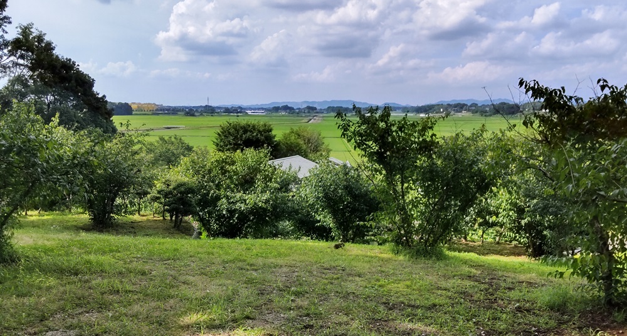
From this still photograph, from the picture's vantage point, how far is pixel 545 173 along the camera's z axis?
146 inches

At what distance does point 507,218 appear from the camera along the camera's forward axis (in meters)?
11.5

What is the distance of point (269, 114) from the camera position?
47094 mm

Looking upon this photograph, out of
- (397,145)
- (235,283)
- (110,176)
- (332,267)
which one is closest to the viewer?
(235,283)

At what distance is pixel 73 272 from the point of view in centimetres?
428

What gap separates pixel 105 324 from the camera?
9.78 feet

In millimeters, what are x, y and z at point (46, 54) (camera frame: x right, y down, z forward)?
(-16054, -6829, 23234)

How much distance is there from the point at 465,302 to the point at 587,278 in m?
1.05

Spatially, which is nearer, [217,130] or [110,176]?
[110,176]

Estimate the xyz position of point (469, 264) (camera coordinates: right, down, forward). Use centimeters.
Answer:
(241, 148, 597)

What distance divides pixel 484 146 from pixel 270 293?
13.5 feet

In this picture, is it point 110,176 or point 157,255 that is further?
point 110,176

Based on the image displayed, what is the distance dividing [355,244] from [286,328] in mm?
5314

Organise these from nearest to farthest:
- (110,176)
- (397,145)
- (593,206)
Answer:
1. (593,206)
2. (397,145)
3. (110,176)

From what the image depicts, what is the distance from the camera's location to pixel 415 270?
5.11m

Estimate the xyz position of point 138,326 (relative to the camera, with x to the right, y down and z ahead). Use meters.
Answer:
(-1.35, 1.22, 2.98)

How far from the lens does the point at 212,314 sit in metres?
3.26

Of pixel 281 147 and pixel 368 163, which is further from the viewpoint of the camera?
pixel 281 147

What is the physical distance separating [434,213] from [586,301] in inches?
115

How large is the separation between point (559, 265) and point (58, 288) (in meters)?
4.57

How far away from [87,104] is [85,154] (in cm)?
2460

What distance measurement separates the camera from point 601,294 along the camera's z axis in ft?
11.2

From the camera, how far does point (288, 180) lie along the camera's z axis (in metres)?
13.6
